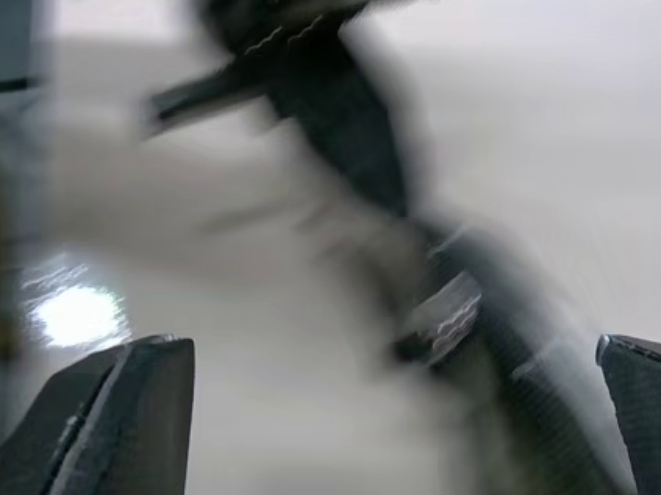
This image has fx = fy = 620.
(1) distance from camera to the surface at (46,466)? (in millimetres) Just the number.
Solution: 59
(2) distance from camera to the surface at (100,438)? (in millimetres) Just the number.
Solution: 64
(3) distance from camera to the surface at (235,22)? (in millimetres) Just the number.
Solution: 204
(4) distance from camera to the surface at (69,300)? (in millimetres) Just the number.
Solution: 255
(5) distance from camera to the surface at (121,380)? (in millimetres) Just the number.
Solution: 72
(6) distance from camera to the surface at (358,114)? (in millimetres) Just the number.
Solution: 204
